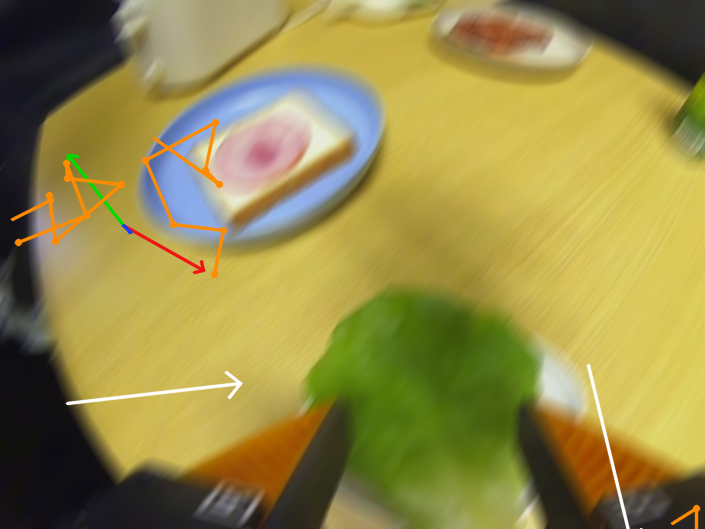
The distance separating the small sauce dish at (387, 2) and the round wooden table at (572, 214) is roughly 19.4 inches.
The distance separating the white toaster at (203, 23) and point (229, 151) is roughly 8.9 inches.
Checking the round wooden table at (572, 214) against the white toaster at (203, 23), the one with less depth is the round wooden table.
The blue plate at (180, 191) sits 11.4 inches from the camera.
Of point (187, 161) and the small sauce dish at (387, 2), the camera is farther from the small sauce dish at (387, 2).
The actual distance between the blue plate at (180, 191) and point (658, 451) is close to 16.1 inches.
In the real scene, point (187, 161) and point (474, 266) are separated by 10.4 inches, point to point.
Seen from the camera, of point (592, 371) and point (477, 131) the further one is point (477, 131).
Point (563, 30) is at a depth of 14.0 inches.
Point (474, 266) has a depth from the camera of 9.3 inches.
